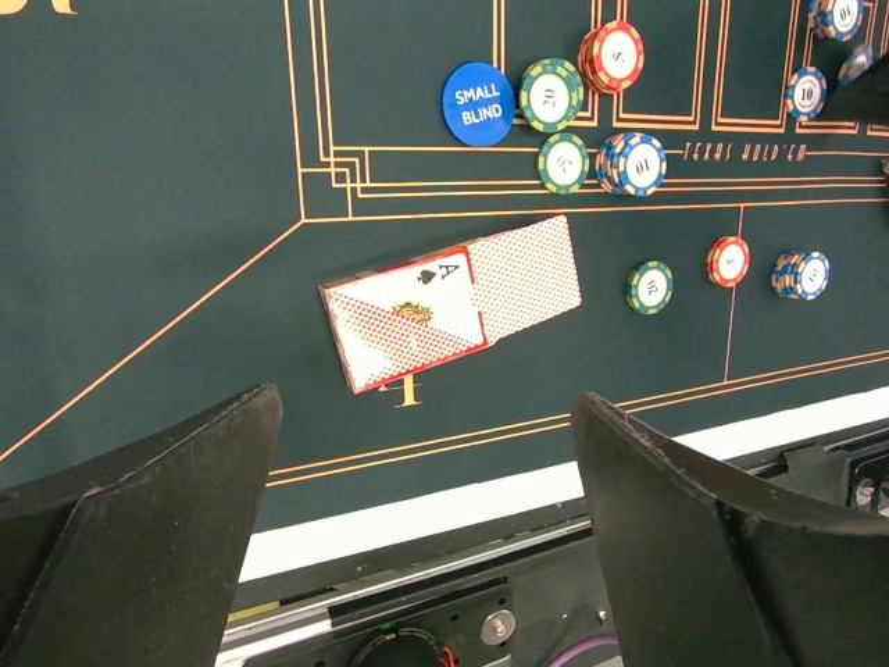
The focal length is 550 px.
Suppose the gripper slides to the right. Is it moving toward the blue button disc? (yes/no)
yes
Which way must the green chip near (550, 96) move, left or right in the image, to line up with the gripper?
left
